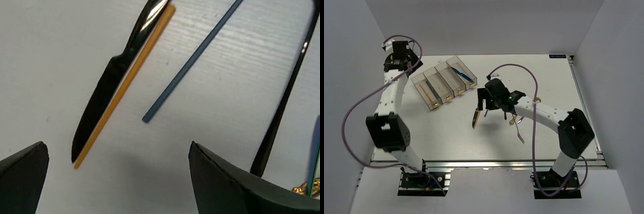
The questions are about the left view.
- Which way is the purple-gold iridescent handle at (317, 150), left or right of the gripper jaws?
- Right.
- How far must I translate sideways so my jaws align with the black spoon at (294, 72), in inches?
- Right: 5.7 in.
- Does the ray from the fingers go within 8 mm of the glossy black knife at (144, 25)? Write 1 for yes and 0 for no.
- 0
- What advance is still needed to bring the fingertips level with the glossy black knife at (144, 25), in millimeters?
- 139 mm.
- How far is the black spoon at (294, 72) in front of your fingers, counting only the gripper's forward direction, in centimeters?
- 9.0 cm.
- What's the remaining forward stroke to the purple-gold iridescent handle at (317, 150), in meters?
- 0.041 m.
